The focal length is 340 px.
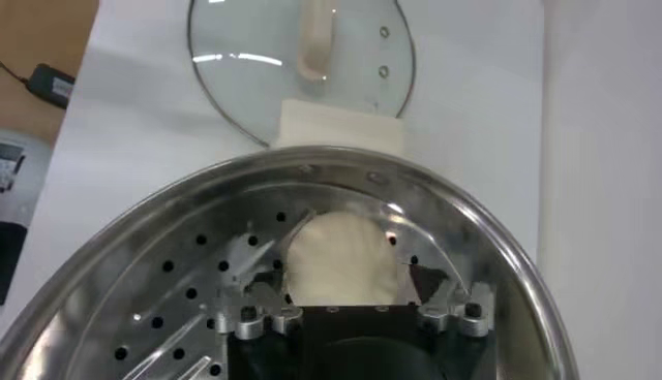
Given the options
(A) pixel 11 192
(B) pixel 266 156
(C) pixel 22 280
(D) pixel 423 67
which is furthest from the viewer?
(A) pixel 11 192

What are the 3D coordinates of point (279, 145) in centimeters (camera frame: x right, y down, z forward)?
(-3.8, -3.4, 23.8)

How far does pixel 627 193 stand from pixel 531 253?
12.2 cm

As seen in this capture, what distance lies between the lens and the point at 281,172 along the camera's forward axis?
0.229 metres

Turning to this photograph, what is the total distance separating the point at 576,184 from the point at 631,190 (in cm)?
6.6

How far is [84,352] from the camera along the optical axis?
0.607 ft

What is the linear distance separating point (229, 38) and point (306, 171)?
26.0 cm

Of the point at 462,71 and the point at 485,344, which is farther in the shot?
the point at 462,71

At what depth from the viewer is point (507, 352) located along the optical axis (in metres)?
0.240

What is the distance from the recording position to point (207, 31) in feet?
1.302

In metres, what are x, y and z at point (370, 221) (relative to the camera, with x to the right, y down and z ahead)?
(0.026, 0.020, 0.251)

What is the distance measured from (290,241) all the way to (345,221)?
0.143 feet

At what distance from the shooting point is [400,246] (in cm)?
25.4

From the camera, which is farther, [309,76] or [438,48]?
[438,48]

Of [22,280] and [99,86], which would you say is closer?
[22,280]

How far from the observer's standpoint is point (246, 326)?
142mm

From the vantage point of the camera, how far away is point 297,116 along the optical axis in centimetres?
25.1

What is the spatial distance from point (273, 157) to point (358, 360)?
5.19 inches

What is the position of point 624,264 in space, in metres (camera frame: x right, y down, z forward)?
(0.316, 0.077, 0.371)

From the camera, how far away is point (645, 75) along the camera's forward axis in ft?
1.289

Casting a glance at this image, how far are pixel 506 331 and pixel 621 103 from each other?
349 millimetres

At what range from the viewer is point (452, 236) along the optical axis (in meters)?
0.232

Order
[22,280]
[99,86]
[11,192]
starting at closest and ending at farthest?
[22,280] → [99,86] → [11,192]
